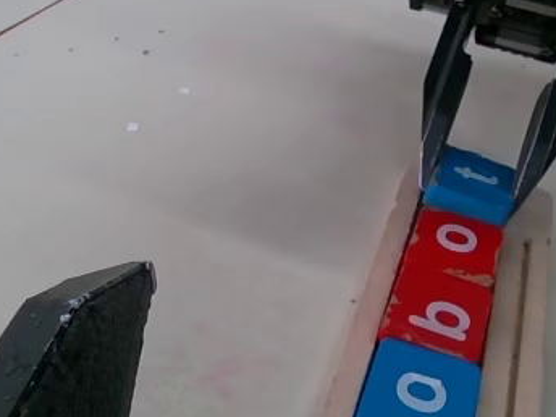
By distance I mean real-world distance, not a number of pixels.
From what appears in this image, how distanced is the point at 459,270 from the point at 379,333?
3.8cm

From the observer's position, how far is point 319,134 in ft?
0.921

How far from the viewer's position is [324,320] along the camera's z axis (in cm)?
20.9

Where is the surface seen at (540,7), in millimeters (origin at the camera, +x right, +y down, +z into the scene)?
(90, -69, 217)

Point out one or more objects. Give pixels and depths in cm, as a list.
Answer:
- wooden tray [527,383]: 18.4 cm

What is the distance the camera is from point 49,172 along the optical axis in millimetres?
252

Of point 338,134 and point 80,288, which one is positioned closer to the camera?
point 80,288

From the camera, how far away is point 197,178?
0.255 meters

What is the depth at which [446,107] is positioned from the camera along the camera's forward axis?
236 mm

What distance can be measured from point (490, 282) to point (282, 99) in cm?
13.5

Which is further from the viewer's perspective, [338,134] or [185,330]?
[338,134]

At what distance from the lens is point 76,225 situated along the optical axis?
23.3cm

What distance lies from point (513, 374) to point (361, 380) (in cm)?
4.8

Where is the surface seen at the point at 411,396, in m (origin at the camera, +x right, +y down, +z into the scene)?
(0.038, 0.054, 0.177)

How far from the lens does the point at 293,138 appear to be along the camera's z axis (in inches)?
10.97

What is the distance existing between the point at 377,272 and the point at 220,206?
0.215 ft

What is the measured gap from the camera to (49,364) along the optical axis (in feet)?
0.219
